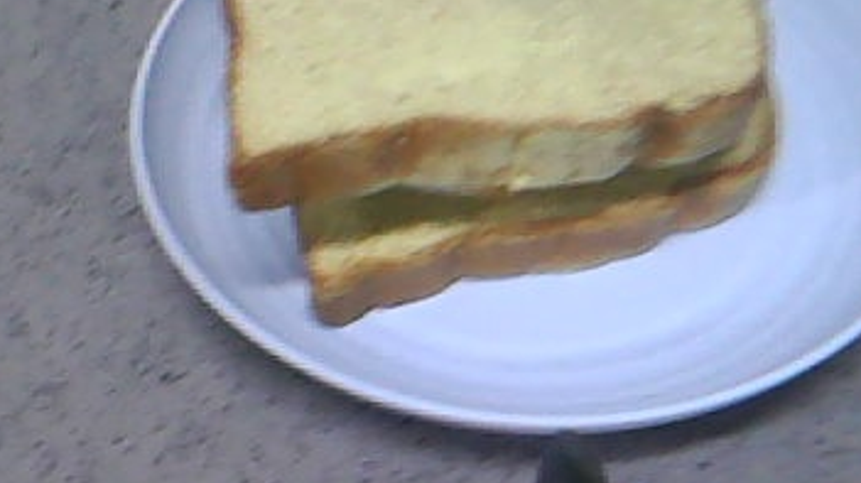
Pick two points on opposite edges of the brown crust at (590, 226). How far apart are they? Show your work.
True span ≈ 12.8 cm
Endpoints: (315, 312), (766, 171)
Span in the image = sqrt((766 - 315)^2 + (312 - 171)^2) = 473 px
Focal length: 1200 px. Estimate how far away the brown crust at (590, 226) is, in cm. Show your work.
Distance = focal length * true span / span in the image = 1200 * 12.8 / 473 = 32.5 cm
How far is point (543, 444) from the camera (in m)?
0.308
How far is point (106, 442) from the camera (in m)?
0.322
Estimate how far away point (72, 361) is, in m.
0.338
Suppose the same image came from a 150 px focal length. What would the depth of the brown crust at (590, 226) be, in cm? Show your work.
Distance = focal length * true span / span in the image = 150 * 12.8 / 473 = 4.1 cm
